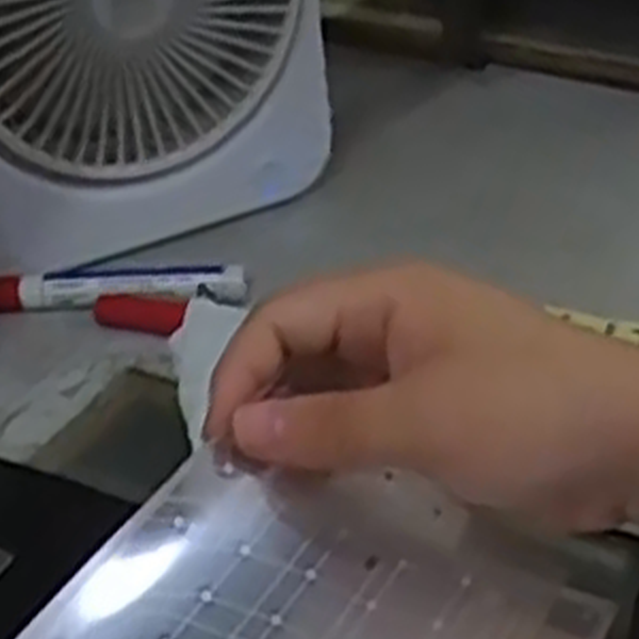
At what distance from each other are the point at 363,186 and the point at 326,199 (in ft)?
0.10

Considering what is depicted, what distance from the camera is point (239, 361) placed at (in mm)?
377

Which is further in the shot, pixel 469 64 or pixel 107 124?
pixel 469 64

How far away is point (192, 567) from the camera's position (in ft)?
1.18

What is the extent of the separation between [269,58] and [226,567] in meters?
0.30

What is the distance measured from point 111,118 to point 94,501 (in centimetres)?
19.1

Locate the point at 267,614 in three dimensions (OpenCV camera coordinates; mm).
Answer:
(-15, 82, 361)

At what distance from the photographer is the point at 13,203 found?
56.6 centimetres

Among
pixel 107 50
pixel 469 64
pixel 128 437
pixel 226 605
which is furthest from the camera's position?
pixel 469 64

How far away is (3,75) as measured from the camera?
0.57m

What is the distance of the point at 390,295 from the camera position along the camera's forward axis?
0.37 m

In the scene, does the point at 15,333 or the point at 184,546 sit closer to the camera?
the point at 184,546

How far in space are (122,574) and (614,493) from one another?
5.50 inches

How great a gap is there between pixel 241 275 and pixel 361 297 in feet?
0.63

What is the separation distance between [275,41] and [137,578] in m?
0.32

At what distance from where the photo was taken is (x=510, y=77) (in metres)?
0.78

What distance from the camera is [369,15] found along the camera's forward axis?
2.876ft

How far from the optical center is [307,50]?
599 mm

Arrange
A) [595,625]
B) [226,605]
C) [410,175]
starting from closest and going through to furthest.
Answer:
[226,605] → [595,625] → [410,175]

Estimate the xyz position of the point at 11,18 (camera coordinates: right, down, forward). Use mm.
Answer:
(-131, -128, 545)

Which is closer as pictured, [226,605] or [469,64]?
[226,605]

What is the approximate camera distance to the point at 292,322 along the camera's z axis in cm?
38.1

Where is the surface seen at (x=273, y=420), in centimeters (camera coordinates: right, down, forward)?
(-1.3, 2.9, 36.9)
